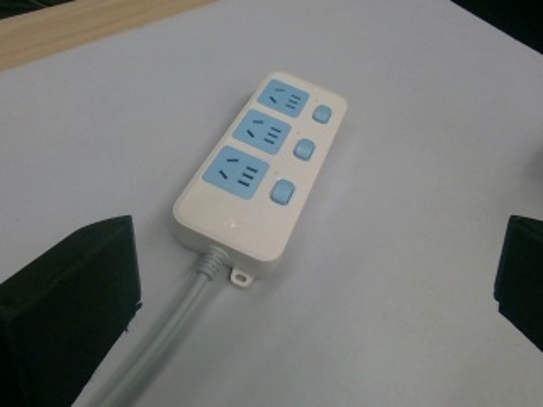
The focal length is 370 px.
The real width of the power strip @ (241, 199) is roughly 7.0 centimetres.
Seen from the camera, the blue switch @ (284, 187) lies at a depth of 23.9 centimetres.
